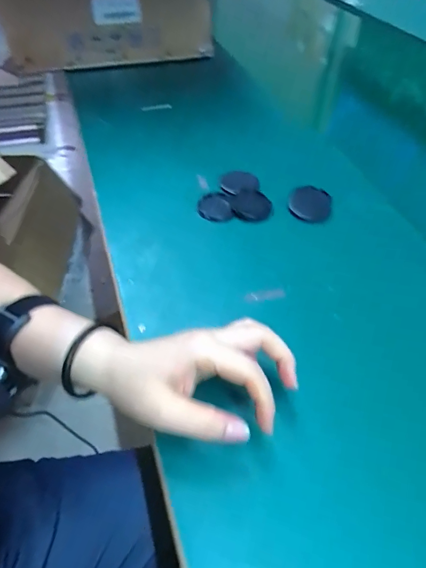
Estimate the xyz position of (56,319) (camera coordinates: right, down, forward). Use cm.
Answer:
(-12.8, 2.9, 31.9)

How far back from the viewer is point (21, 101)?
2054 mm

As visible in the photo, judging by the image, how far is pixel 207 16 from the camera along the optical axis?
2.474 feet

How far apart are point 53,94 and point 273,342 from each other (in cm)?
251.8

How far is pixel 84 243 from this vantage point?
3.970 feet

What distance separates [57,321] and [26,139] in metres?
2.044

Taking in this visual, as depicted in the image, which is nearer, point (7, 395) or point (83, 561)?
point (7, 395)

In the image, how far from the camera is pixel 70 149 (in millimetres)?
1922

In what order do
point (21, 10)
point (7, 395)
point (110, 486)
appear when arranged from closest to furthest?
1. point (7, 395)
2. point (110, 486)
3. point (21, 10)

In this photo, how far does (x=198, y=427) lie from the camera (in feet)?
0.822

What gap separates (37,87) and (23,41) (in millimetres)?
1723

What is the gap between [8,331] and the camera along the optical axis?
0.313 metres

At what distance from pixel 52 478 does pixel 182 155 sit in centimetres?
46.6

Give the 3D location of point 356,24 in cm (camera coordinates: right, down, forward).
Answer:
(47.5, -85.6, 122.9)

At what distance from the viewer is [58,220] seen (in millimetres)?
1230

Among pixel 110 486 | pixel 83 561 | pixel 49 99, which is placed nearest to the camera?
pixel 83 561

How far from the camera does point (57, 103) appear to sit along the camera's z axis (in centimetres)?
226.4

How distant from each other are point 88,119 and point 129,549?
1.892 ft

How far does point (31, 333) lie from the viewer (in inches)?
12.31

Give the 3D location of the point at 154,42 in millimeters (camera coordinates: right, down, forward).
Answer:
(-113, -470, 732)

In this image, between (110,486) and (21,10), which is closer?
(110,486)

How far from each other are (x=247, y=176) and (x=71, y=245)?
87.2 cm
